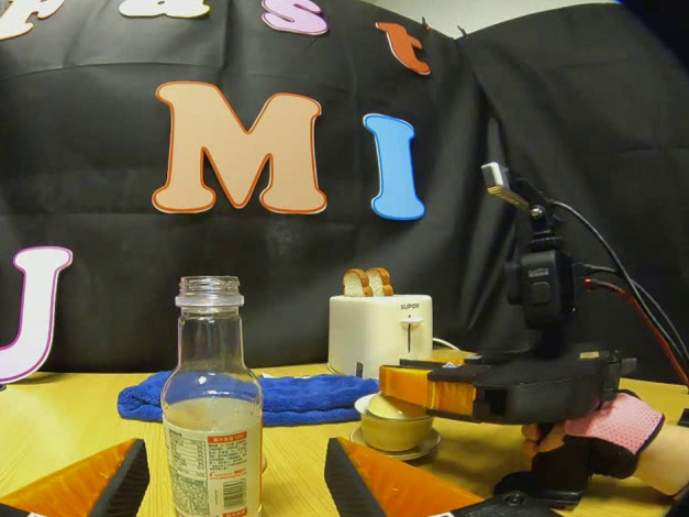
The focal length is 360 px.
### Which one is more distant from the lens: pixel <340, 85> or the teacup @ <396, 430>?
pixel <340, 85>

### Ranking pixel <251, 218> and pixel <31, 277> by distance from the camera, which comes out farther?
pixel <251, 218>

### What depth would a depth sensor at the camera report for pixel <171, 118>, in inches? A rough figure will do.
22 inches

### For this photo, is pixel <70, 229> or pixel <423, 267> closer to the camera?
pixel <70, 229>

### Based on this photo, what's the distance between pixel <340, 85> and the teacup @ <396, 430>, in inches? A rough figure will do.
31 inches

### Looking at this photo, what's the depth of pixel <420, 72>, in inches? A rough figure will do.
35 inches

